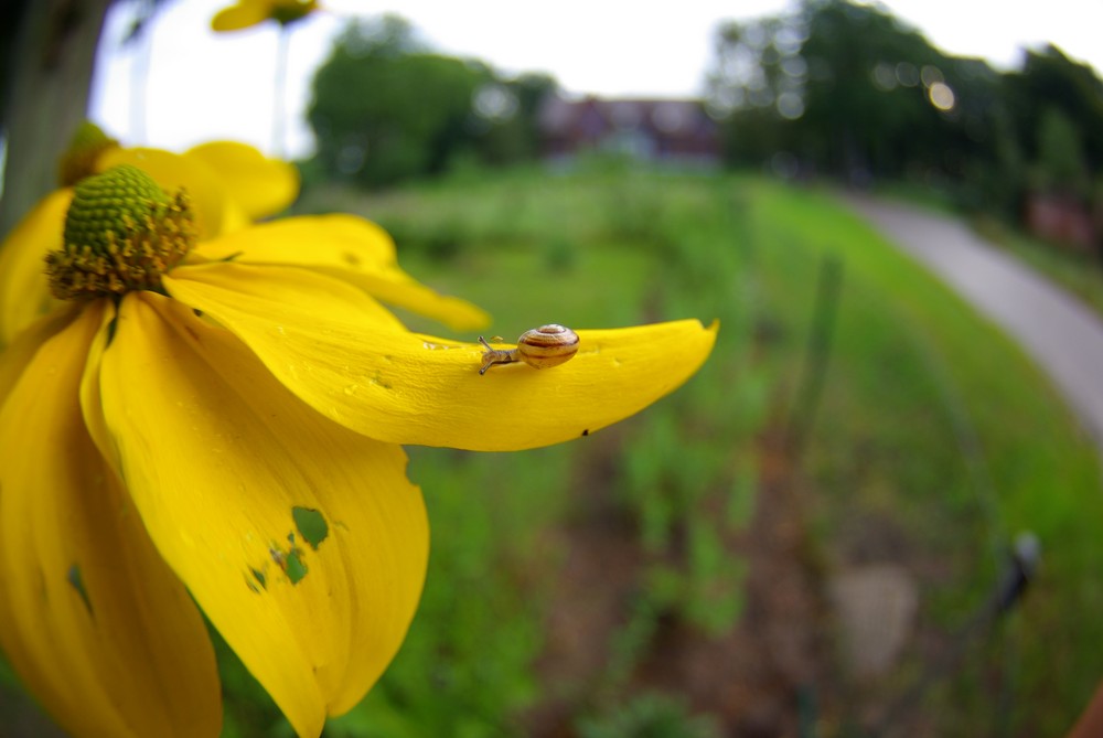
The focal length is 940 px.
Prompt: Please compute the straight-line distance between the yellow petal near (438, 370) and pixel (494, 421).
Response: 10 mm

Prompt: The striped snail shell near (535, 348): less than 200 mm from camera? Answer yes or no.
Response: yes

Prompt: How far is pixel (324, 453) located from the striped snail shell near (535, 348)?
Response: 26 mm

